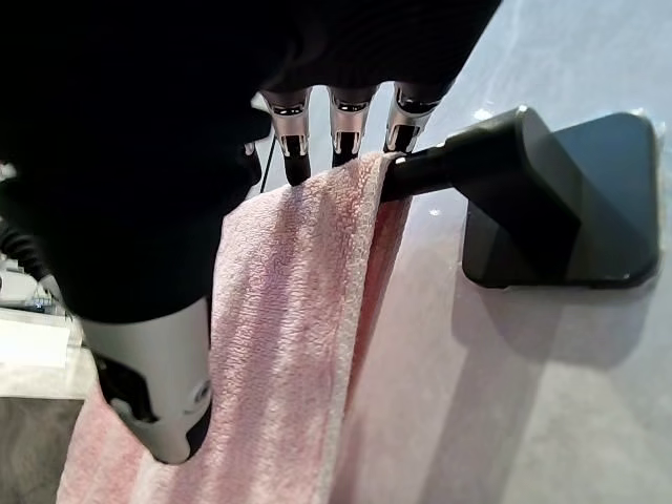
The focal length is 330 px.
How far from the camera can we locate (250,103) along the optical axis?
0.054 m

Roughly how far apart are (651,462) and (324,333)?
10.3 centimetres

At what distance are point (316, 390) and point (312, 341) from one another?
0.051ft

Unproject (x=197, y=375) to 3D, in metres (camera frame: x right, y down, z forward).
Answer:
(-0.030, 0.026, 0.080)

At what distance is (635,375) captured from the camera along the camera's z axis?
0.105 m

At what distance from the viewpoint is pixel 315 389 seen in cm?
10.9

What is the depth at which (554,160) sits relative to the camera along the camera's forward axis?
0.349ft

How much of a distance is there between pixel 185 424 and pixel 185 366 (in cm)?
1.9

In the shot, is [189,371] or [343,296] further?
[343,296]

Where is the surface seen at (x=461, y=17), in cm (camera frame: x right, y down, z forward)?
(3.1, -5.5, 7.3)

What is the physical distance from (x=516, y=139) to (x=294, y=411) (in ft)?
0.345

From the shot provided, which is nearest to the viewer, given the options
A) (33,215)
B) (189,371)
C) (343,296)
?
(33,215)

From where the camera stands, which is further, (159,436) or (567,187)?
(567,187)

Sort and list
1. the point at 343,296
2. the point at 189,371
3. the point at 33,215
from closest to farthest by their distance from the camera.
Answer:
1. the point at 33,215
2. the point at 189,371
3. the point at 343,296

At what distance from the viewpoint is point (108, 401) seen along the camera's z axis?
3.02 inches

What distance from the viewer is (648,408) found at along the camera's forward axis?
101 millimetres

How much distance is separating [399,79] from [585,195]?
0.087 meters

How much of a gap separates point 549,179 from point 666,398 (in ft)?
0.250

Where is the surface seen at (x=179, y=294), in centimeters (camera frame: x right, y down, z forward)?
(-2.7, 0.5, 6.4)

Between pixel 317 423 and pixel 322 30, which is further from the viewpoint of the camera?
pixel 317 423

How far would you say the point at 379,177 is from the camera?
0.358 ft

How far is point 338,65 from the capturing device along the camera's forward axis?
8.0cm

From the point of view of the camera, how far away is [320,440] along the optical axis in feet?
0.353
